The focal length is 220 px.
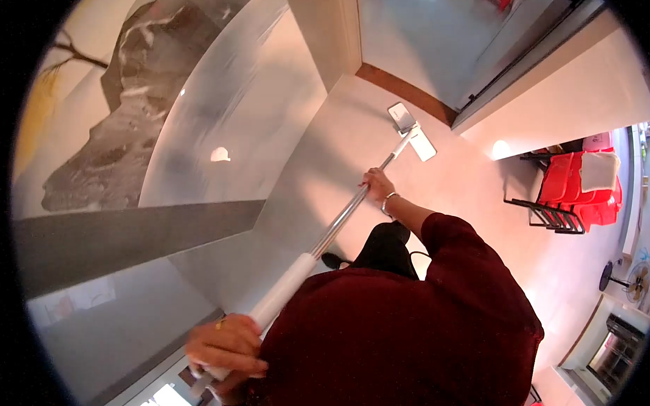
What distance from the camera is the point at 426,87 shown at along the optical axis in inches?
51.63

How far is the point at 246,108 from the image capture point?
0.726 meters

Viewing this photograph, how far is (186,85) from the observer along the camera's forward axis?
42.1cm

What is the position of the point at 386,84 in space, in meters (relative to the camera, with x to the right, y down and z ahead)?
(0.400, -0.796, 1.253)

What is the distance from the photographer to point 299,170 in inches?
59.44

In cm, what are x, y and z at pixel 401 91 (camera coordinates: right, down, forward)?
(49.0, -73.4, 122.4)

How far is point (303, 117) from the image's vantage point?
1.199m

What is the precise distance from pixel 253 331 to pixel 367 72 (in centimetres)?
152.7

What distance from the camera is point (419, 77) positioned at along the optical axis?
52.58 inches

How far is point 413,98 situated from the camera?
3.933 feet

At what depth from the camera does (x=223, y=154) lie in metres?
0.736

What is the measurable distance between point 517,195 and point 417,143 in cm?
79.9

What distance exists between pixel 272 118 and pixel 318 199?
0.740 metres

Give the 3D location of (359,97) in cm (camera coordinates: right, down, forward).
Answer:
(21.7, -70.5, 130.7)

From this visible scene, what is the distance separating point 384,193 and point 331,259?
90.4 cm

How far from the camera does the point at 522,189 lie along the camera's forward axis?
0.992m
